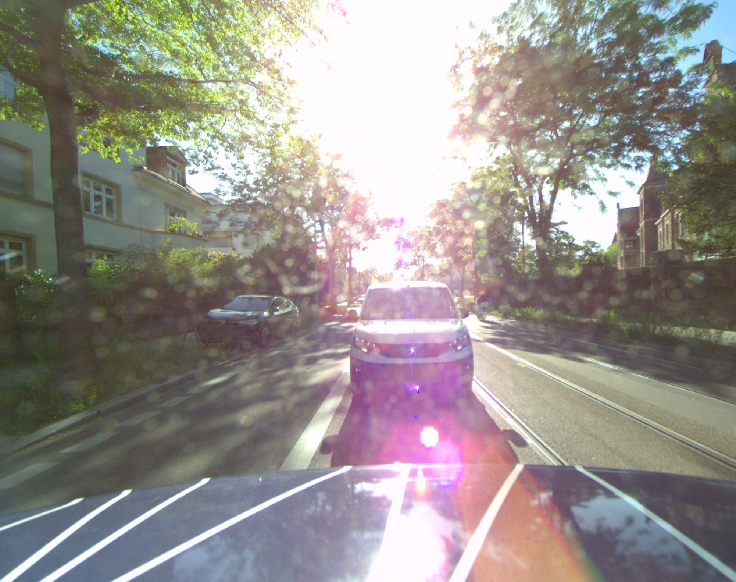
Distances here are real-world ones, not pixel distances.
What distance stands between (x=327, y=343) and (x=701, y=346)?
35.0ft

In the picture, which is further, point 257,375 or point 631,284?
point 631,284

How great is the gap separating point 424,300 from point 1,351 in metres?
9.00

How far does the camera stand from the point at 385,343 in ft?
14.7

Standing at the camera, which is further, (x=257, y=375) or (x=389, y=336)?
(x=257, y=375)

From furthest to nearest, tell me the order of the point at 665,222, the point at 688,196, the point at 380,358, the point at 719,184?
the point at 665,222
the point at 688,196
the point at 719,184
the point at 380,358

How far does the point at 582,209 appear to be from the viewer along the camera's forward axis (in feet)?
56.8

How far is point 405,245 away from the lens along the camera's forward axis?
7192cm

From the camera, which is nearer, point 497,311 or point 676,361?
point 676,361

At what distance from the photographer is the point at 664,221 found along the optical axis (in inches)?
1634

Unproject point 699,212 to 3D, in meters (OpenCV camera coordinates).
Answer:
(14.46, -3.45, 13.01)

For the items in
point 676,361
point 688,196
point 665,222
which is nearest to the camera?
point 676,361

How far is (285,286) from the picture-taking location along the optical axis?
2806cm

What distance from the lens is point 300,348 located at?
11236mm

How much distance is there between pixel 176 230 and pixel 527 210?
2064 centimetres

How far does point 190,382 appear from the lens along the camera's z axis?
23.3 ft

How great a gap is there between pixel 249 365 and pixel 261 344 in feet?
5.85

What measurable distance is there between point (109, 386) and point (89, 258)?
13.7m

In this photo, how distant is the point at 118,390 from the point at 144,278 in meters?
7.20

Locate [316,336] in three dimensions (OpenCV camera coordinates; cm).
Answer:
(-204, 190, 1426)

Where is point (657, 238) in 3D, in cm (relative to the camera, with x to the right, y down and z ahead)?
(4738, -863, 4942)

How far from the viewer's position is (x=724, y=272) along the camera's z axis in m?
9.20

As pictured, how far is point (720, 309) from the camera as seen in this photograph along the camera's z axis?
9254mm
